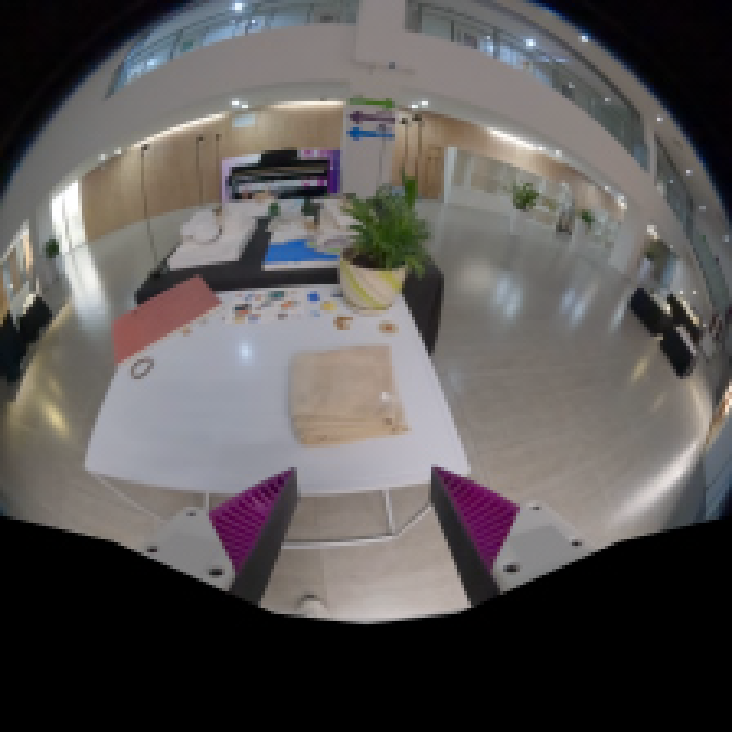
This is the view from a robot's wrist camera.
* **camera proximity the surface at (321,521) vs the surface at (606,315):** surface at (321,521)
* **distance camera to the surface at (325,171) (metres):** 3.12
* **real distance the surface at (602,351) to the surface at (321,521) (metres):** 3.06
